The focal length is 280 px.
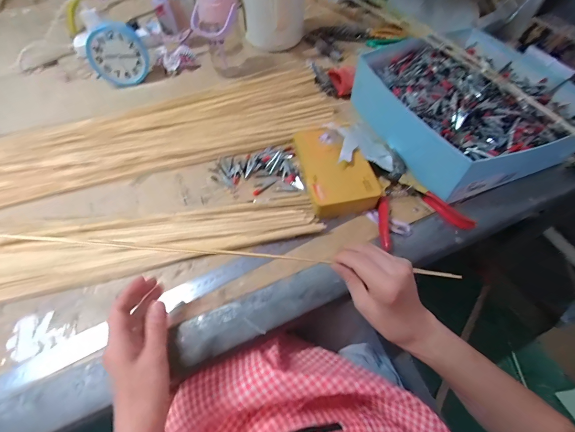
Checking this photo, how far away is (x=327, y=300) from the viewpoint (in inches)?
14.89

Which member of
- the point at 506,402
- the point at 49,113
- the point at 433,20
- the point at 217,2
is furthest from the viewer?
the point at 433,20

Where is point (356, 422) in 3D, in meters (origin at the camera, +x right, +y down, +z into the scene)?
(0.089, 0.264, 0.356)

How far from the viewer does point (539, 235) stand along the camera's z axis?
85.6 cm

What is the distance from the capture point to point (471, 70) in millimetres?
497

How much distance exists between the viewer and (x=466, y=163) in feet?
1.257

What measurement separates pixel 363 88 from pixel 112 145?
1.574ft

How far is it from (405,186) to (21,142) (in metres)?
0.703

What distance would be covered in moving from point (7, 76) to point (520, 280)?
5.616 ft

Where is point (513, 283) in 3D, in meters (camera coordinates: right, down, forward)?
(0.850, 0.254, 1.049)

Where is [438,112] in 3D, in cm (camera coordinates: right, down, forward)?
(26.5, -18.1, 48.9)

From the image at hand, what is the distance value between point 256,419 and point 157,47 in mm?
802

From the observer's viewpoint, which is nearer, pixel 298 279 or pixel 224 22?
pixel 298 279

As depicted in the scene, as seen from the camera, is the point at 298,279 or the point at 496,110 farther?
the point at 496,110

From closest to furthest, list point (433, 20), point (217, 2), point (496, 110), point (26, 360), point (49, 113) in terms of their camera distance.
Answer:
1. point (26, 360)
2. point (496, 110)
3. point (217, 2)
4. point (49, 113)
5. point (433, 20)

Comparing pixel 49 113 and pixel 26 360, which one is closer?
pixel 26 360

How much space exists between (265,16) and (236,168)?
1.367 ft

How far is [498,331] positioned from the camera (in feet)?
3.304

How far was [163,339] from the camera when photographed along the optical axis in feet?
0.920

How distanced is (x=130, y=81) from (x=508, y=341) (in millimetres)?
1433

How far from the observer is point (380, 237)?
0.415 meters

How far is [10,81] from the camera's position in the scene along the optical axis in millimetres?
686

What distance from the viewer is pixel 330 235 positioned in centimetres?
43.0
